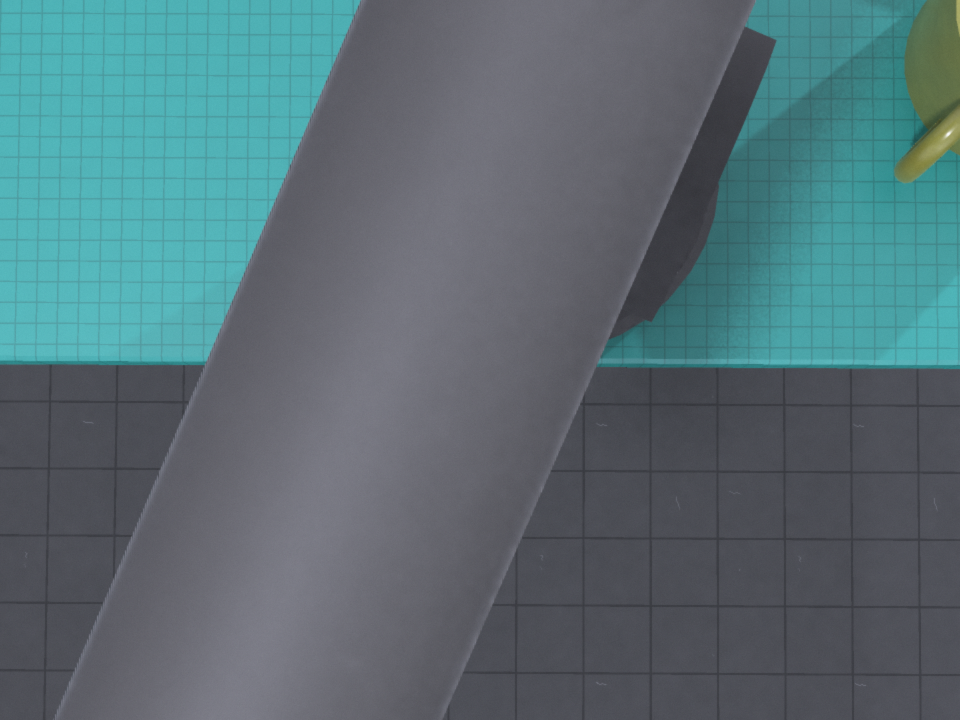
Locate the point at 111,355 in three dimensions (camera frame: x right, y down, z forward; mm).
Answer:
(-157, -2, 949)

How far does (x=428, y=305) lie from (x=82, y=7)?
53.2 cm

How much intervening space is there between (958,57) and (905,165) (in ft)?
0.160

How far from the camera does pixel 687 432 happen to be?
6.151 ft

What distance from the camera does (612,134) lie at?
1.566ft

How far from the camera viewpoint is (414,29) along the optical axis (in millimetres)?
478

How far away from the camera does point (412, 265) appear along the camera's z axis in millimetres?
473

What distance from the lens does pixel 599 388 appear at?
1.878m

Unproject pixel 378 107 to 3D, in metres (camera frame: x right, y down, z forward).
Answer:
(-0.022, -0.054, 0.479)

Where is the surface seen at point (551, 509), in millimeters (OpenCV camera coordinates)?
(60, 126, 1871)

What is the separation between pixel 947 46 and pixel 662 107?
0.419m

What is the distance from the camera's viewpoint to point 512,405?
1.584 ft

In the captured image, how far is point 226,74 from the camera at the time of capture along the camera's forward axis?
95.7cm

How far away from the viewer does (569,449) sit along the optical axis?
6.149 ft

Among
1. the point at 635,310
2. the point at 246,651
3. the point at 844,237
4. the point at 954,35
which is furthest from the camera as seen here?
the point at 844,237

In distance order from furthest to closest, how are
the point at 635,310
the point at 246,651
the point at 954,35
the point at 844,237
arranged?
the point at 844,237, the point at 954,35, the point at 635,310, the point at 246,651

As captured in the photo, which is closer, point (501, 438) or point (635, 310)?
point (501, 438)

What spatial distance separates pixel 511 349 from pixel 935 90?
48.2 centimetres

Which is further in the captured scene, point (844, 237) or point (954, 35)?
point (844, 237)

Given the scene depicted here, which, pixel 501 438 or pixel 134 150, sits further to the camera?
pixel 134 150

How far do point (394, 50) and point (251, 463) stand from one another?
0.095 m

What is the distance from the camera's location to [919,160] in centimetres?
87.5

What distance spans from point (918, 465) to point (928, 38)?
1.009m
